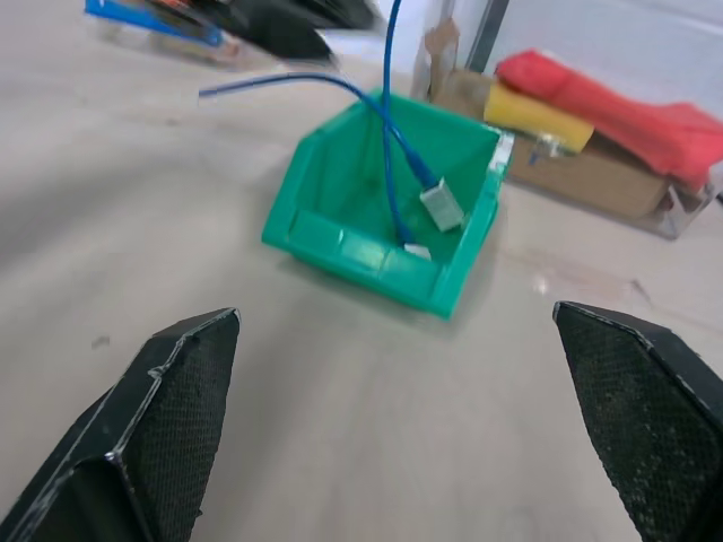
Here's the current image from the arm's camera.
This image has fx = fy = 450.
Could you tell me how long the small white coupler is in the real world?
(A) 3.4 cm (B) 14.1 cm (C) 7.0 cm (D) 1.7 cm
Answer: A
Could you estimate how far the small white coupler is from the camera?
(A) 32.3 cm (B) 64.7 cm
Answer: A
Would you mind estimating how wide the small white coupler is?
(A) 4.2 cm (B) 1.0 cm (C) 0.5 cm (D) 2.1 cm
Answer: D
